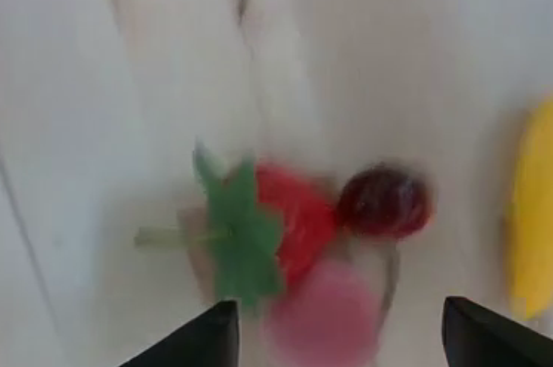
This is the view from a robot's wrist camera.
<question>5 centimeters: is the dark cherry wider than that?
(a) No
(b) Yes</question>
<answer>a</answer>
<question>What's the range from the camera to the strawberry located at <267, 238>?
(a) 7.0 centimeters
(b) 10.5 centimeters</question>
<answer>b</answer>
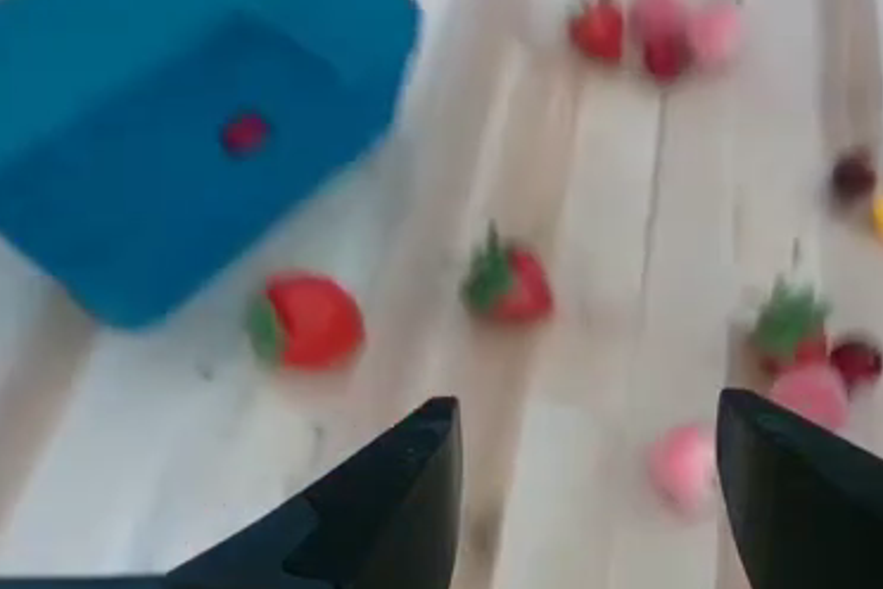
<question>9 centimeters: is the strawberry located at <504, 288> wider than that?
(a) No
(b) Yes</question>
<answer>a</answer>
<question>What's the range from the camera to the strawberry located at <504, 288>?
(a) 16.3 centimeters
(b) 32.3 centimeters
(c) 8.2 centimeters</question>
<answer>b</answer>
